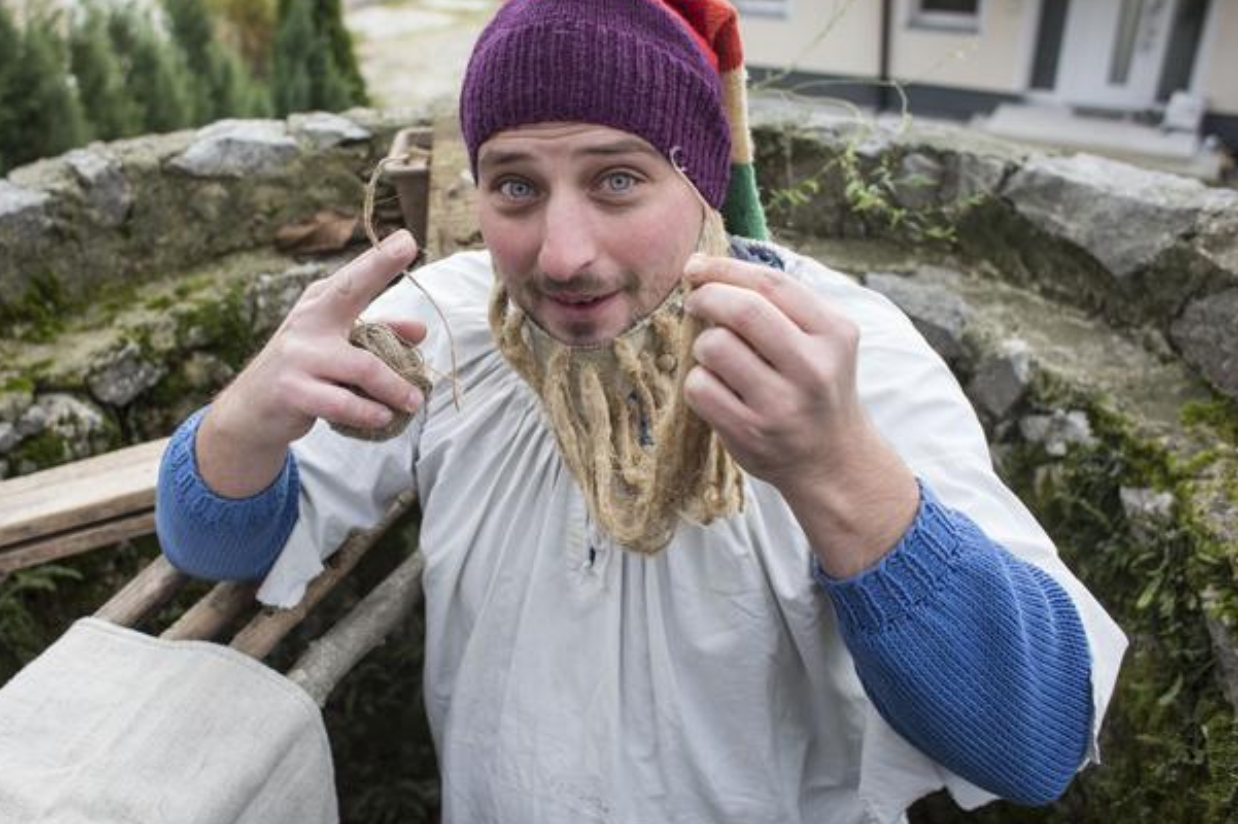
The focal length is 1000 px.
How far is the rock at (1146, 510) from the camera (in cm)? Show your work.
Edges: (1118, 498), (1174, 498)
True span ~ 10.6 cm
Span in the image = 1174 - 1118 = 56 px
Depth = focal length * true span / span in the image = 1000 * 10.6 / 56 = 189.3 cm
